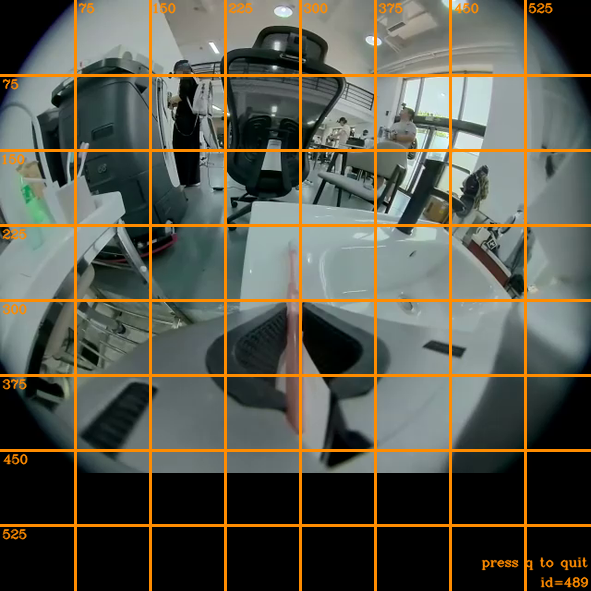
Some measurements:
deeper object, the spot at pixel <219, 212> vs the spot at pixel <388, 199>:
The spot at pixel <219, 212>.
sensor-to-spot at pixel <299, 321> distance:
9.7 centimetres.
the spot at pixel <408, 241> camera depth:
24.9 centimetres.
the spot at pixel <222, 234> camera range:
87.9 centimetres.
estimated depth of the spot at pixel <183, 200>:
94.0 centimetres.
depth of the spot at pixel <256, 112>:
48.4 centimetres.
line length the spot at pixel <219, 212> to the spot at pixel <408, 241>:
123.8 centimetres.
